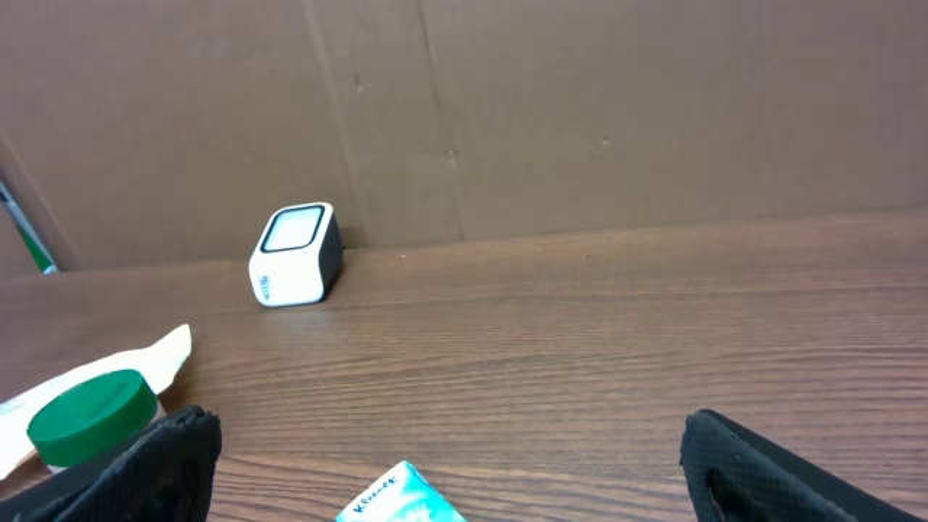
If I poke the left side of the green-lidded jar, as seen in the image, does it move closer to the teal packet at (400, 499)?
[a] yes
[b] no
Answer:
a
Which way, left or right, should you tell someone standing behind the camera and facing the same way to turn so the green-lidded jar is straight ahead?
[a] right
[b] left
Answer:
b
